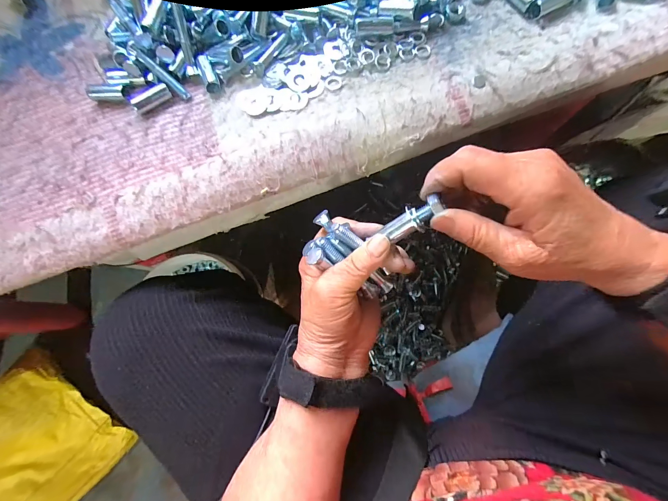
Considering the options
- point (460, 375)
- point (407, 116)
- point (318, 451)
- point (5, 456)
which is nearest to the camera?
point (318, 451)

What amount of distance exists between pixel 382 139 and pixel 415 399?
31.4 centimetres

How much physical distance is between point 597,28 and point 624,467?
0.374 metres

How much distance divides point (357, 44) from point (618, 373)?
0.388 metres

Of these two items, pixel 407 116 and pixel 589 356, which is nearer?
pixel 407 116

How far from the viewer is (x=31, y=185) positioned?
252 mm

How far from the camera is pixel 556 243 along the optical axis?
162mm

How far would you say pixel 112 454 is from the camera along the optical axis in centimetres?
62.3

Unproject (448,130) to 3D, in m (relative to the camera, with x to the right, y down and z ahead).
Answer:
(0.097, -0.102, 0.258)

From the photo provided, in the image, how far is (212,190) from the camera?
244mm

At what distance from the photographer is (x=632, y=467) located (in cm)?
25.4

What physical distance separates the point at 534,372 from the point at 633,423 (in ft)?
0.261

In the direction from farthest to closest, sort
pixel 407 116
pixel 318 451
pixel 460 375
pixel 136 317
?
pixel 460 375, pixel 136 317, pixel 407 116, pixel 318 451

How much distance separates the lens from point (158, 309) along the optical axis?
0.320 m

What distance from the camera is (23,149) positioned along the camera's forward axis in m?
0.259

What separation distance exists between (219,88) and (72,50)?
0.149 meters

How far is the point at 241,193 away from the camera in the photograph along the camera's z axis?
249 millimetres

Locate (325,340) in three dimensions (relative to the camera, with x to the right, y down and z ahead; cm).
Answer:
(-0.6, 6.5, 21.8)

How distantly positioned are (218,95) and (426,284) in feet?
1.750

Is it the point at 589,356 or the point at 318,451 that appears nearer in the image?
the point at 318,451

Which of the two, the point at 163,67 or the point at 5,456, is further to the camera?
the point at 5,456

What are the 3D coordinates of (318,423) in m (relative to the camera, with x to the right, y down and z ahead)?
(-0.011, 0.125, 0.219)

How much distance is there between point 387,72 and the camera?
0.884ft
